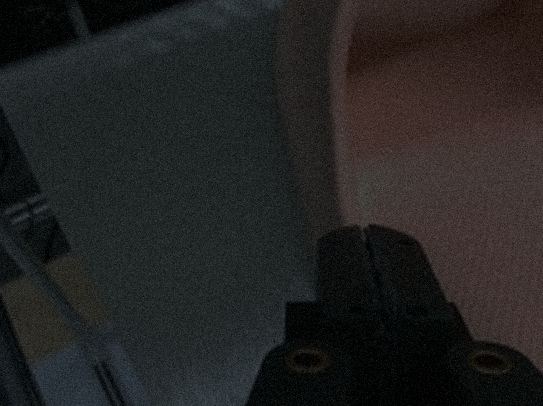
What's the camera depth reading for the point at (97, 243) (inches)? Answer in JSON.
{"answer_in": 7.8}
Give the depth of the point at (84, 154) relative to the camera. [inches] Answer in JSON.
{"answer_in": 8.6}
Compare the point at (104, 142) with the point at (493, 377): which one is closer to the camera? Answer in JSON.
{"answer": "point at (493, 377)"}
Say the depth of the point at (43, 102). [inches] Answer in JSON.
{"answer_in": 9.1}
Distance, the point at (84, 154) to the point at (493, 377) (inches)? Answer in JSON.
{"answer_in": 7.3}
